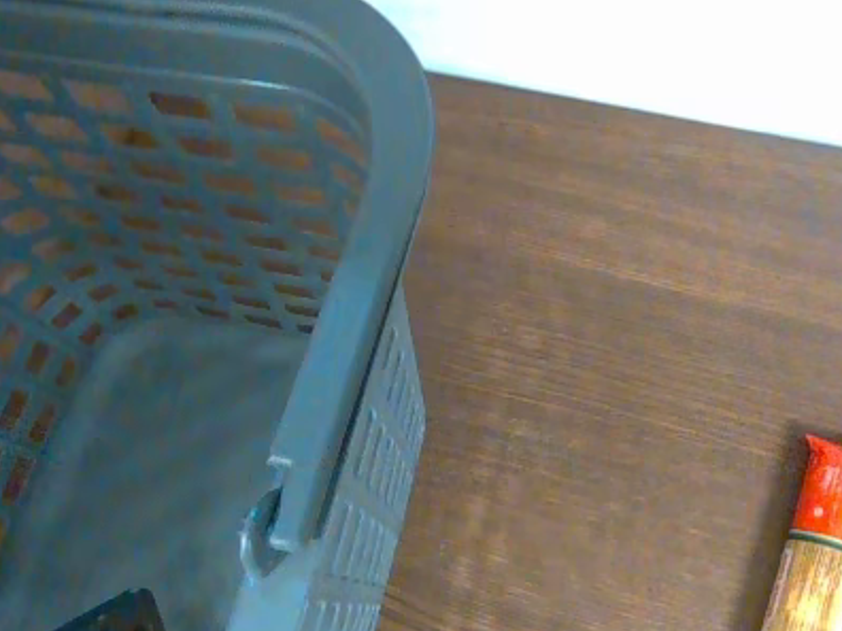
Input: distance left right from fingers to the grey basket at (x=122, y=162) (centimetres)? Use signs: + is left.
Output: 17.9
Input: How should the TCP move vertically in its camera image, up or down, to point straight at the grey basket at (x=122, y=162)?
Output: up
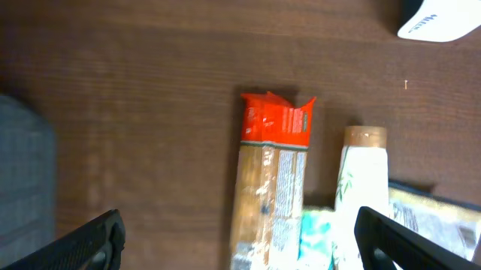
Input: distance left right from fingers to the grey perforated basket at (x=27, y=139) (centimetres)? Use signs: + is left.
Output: 22.6
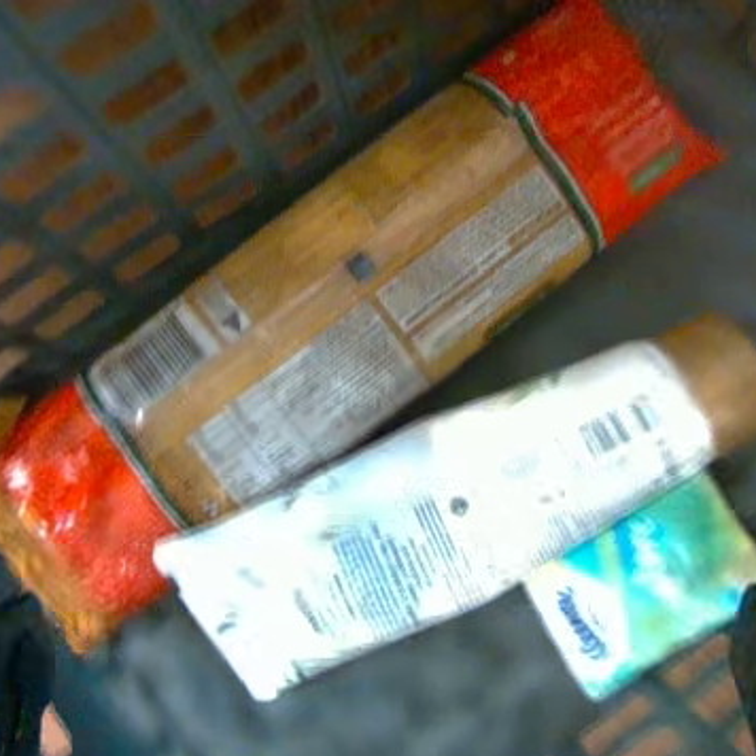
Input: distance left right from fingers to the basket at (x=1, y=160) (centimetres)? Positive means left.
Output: 10.3
